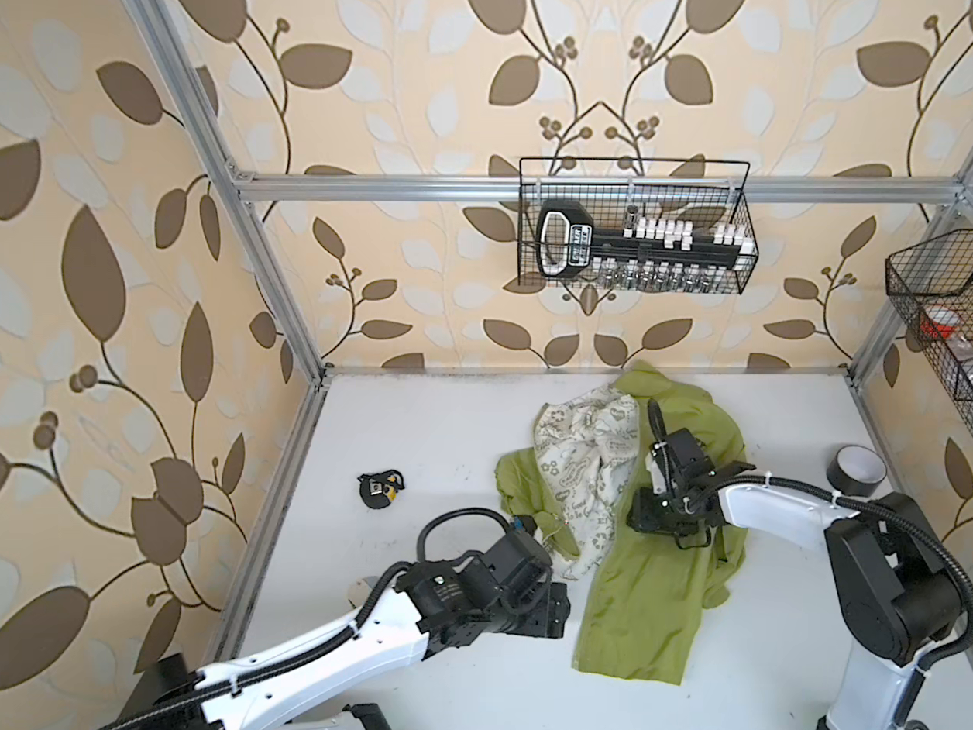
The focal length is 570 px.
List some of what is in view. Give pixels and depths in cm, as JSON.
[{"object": "red cap bottle in basket", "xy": [942, 321], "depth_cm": 82.2}, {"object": "black socket set rail", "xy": [637, 253], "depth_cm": 86.0}]
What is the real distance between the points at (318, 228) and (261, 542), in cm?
57.1
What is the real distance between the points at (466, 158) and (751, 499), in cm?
68.4
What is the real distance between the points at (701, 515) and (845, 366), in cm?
76.0
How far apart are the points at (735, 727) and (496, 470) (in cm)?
55.2
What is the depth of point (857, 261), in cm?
105.1
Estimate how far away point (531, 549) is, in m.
0.594
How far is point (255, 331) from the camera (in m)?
1.041
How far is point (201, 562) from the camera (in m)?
0.881
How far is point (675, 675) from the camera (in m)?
0.787
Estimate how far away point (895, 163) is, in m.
0.924
